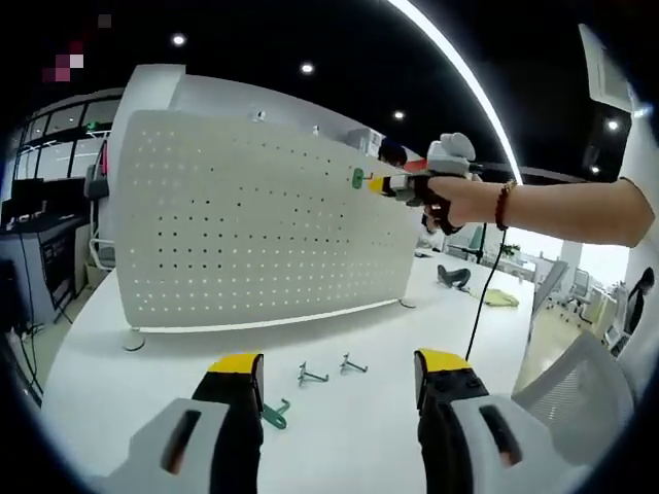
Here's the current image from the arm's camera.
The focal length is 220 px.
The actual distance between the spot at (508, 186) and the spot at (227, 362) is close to 31 cm.
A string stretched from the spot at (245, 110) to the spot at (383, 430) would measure 310 cm.
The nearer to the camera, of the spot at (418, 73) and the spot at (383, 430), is the spot at (383, 430).
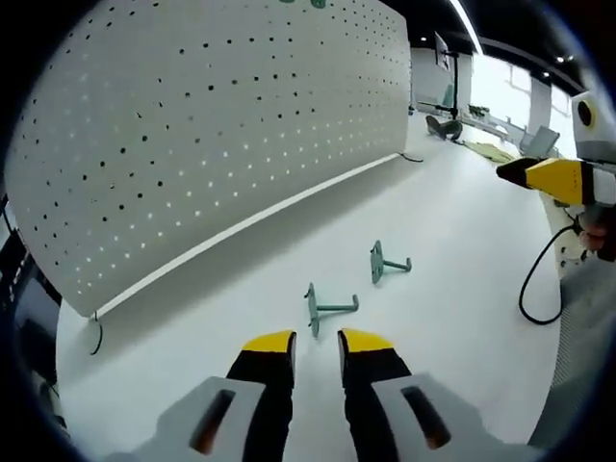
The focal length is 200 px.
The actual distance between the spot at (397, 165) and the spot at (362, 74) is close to 21 cm.
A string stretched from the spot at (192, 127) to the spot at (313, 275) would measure 19 cm.
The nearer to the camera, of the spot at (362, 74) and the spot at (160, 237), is the spot at (160, 237).
